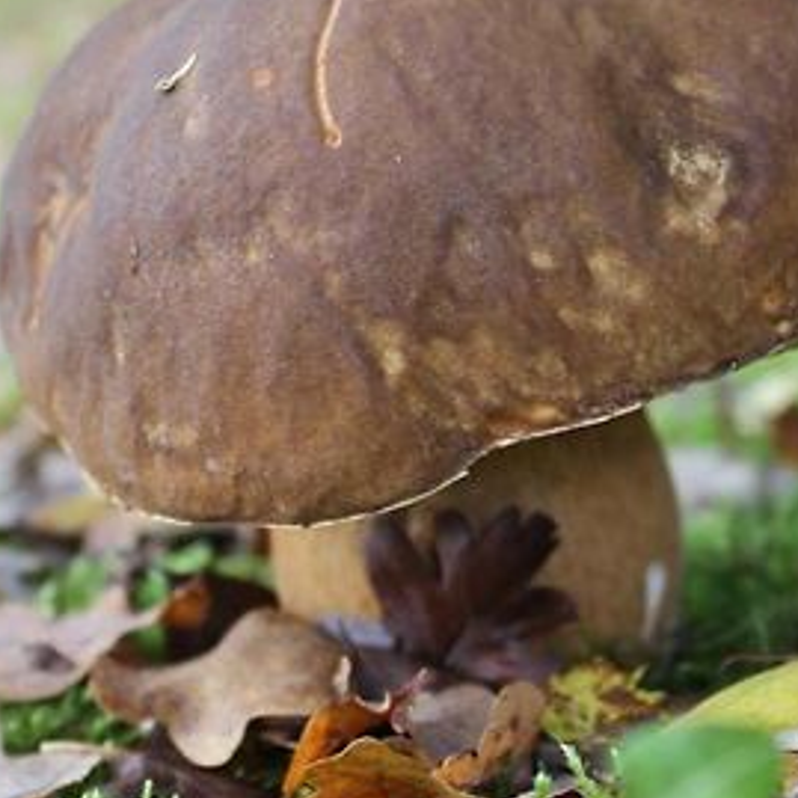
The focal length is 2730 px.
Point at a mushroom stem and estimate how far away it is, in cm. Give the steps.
Position in the image: (556, 485)
Edge pixels: (274, 559), (677, 520)
Apparent size = sqrt((677 - 274)^2 + (559 - 520)^2) = 405 px
True size: about 7.1 cm
Distance = focal length * true size / apparent size = 2730 * 7.1 / 405 = 47.9 cm
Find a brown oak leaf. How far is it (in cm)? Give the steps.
Position in the image: (226, 683)
Edge pixels: (111, 713), (342, 657)
Apparent size = sqrt((342 - 111)^2 + (713 - 657)^2) = 238 px
True size: about 4.0 cm
Distance = focal length * true size / apparent size = 2730 * 4.0 / 238 = 45.9 cm
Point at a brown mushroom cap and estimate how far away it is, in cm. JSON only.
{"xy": [505, 170], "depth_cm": 39.7}
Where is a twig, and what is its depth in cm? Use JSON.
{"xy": [327, 34], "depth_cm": 41.0}
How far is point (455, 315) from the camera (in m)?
0.396
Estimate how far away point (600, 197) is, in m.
0.398
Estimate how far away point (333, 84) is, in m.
0.404
